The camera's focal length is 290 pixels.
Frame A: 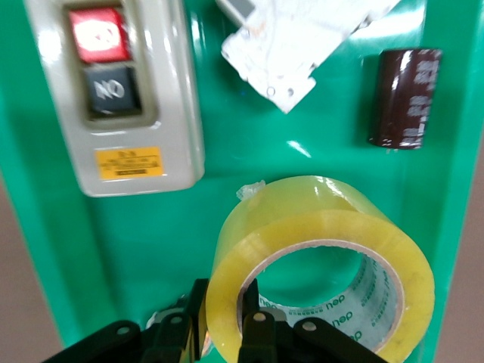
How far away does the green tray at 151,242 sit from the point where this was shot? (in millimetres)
207
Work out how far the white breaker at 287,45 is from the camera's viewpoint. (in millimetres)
134
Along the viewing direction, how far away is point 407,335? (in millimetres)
150
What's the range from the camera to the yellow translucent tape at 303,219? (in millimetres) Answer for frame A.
124
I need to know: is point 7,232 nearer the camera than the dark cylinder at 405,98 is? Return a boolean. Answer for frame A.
false
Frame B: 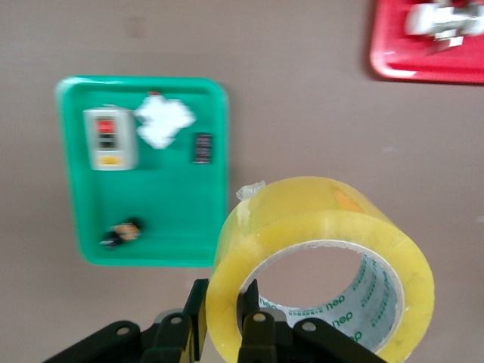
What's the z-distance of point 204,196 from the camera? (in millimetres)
533
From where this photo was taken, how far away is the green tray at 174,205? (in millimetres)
538
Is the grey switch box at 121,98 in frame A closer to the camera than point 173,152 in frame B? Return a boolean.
true
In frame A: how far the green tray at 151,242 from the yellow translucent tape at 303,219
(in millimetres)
125
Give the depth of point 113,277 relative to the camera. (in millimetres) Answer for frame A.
217
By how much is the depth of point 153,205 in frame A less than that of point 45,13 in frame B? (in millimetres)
253
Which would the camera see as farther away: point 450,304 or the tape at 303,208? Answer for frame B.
point 450,304
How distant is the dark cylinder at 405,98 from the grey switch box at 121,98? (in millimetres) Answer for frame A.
139
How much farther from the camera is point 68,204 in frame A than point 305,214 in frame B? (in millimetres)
57
